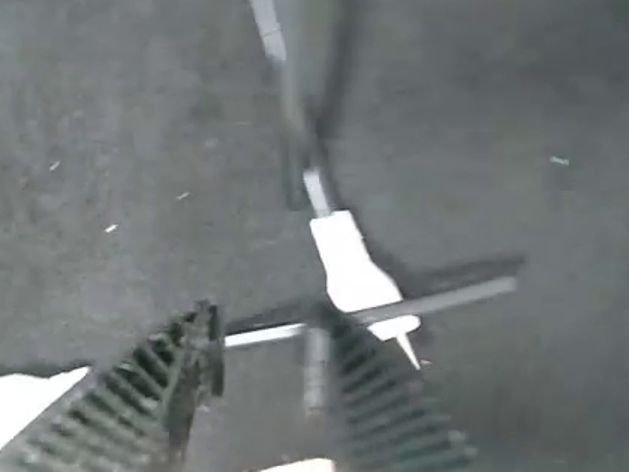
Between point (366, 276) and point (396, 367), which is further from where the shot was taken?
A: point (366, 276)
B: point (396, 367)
A: point (366, 276)
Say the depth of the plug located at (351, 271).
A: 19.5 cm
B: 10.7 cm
A: 19.5 cm
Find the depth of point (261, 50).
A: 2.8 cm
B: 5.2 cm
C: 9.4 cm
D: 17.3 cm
D: 17.3 cm
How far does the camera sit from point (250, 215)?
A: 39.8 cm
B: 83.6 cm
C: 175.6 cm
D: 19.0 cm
D: 19.0 cm
